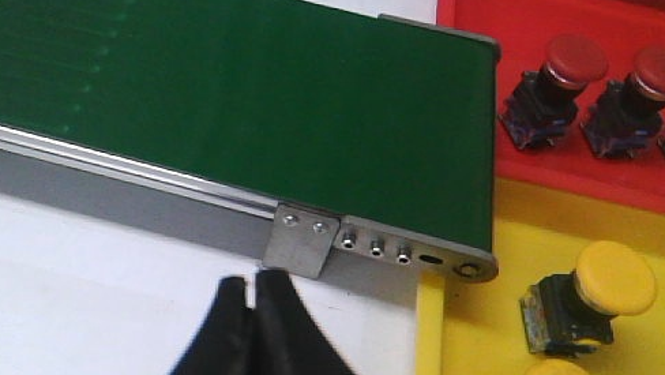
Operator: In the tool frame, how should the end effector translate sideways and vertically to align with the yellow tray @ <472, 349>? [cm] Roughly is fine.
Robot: Right by 12 cm / down by 17 cm
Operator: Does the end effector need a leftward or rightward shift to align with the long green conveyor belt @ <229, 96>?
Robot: Left
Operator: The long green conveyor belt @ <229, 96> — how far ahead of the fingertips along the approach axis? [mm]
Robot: 266 mm
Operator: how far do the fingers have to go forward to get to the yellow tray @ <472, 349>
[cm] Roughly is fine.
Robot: 21 cm
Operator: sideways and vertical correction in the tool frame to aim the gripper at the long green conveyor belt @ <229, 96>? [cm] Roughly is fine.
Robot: Left by 1 cm / down by 4 cm
